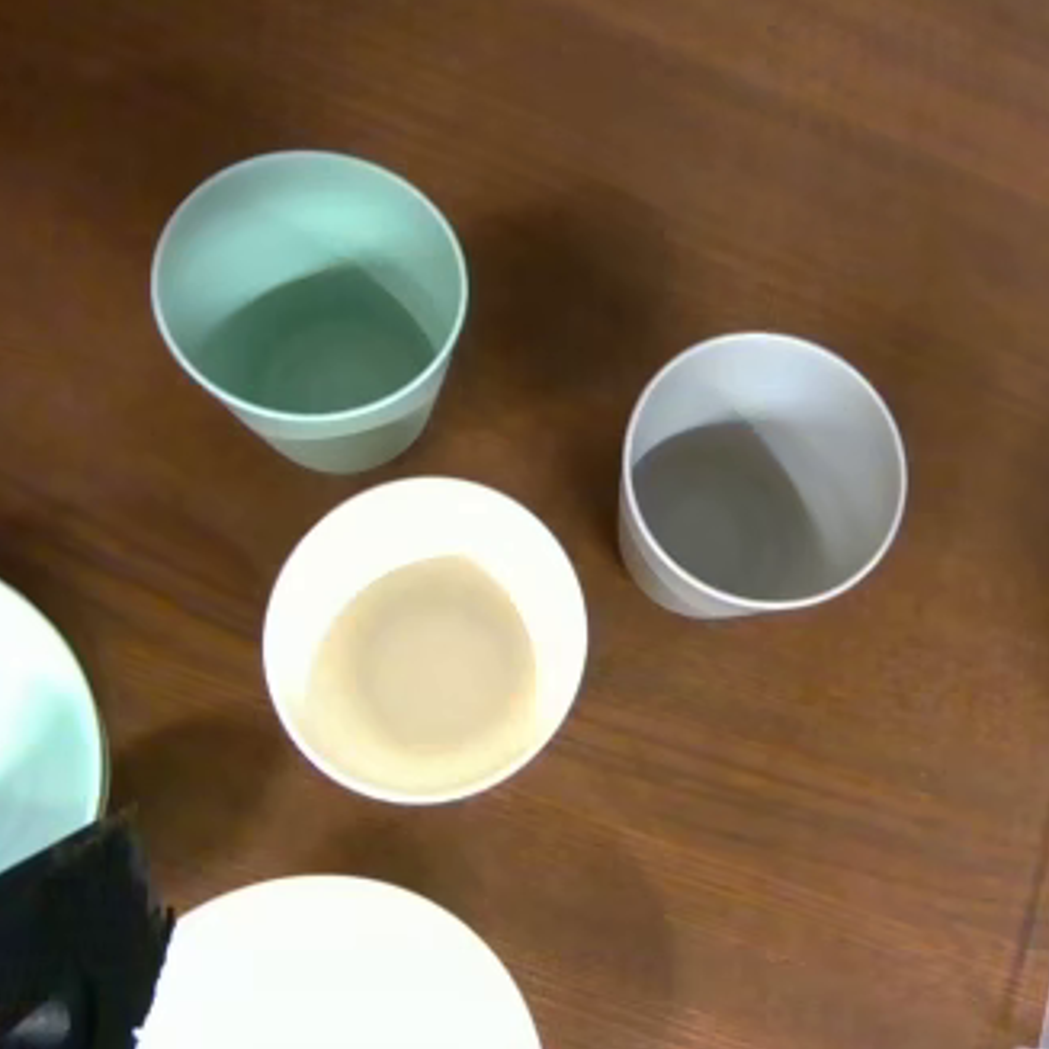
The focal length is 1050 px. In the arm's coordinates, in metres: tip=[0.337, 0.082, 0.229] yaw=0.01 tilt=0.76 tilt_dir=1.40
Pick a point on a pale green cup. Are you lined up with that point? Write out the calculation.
Pale green cup: pixel (312, 258)
Spot straight below the gripper: (525, 828)
Offset right in the image ≈ -0.074 m
Offset up in the image ≈ 0.164 m
Image right, in the arm's axes = (cos(yaw), sin(yaw)) = (cos(0.01), sin(0.01)) = (1.000, 0.010)
Image up, in the arm's axes = (-sin(yaw), cos(yaw)) = (-0.010, 1.000)
Move = offset right · image right + offset up · image up = -0.074 · (1.000, 0.010) + 0.164 · (-0.010, 1.000) = (-0.076, 0.163) m
Goal = tip + move = (0.337, 0.082) + (-0.076, 0.163) = (0.261, 0.245) m
Length of the move = √((-0.076)² + 0.163²) = 0.180 m
Lined up (within 0.02 m)? 0.180 ≥ 0.02, so no
